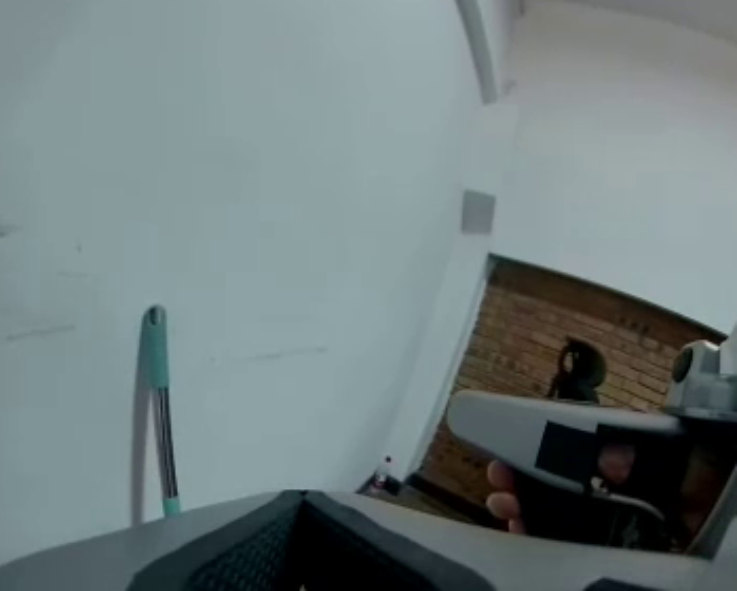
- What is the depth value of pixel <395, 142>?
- 78.1 cm
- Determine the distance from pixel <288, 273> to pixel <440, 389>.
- 124.4 cm
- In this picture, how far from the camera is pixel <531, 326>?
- 163.6 cm
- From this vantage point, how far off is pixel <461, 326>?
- 155.9 cm
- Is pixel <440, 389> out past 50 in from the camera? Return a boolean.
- true
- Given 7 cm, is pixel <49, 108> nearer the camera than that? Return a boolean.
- false
